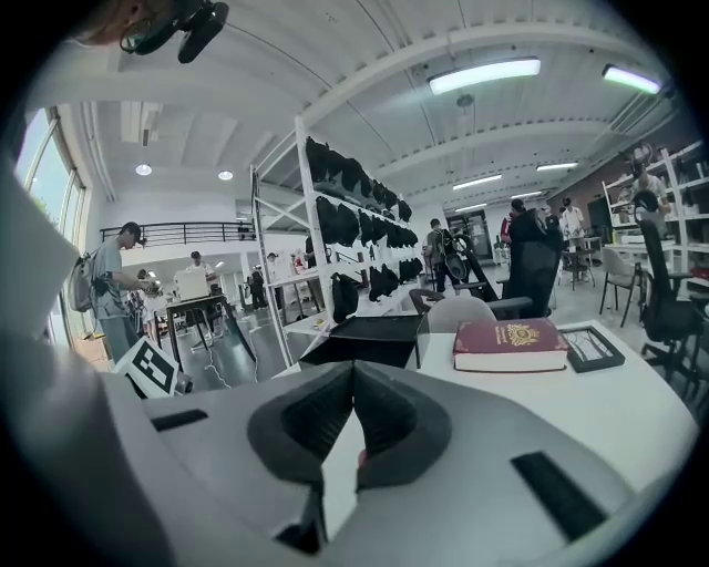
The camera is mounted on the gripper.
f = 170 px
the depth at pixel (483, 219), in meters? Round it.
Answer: 4.12 m
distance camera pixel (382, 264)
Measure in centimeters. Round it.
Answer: 136 cm
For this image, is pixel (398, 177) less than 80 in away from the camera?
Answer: No
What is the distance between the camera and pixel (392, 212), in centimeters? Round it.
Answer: 207 cm
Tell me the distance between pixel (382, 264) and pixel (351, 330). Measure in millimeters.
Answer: 984 mm
